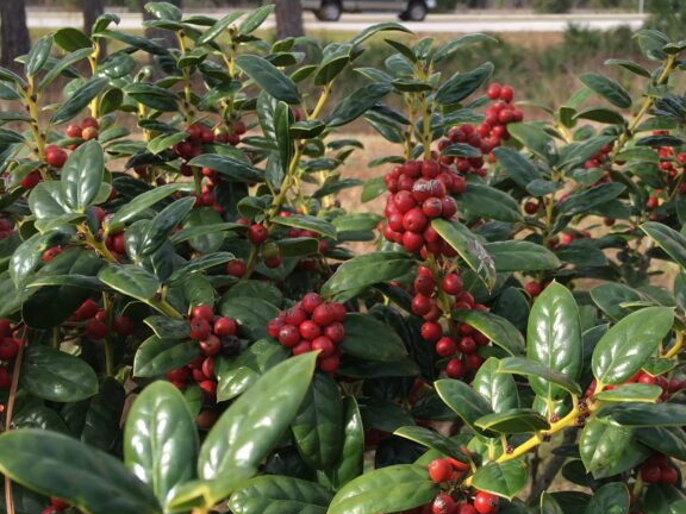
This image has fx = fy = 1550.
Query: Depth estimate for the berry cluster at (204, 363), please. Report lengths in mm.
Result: 841 millimetres
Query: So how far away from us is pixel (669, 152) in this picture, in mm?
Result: 960 millimetres
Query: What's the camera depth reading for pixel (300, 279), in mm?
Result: 886 millimetres
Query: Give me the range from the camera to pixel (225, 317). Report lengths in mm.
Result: 843 millimetres
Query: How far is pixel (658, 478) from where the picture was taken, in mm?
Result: 839 millimetres
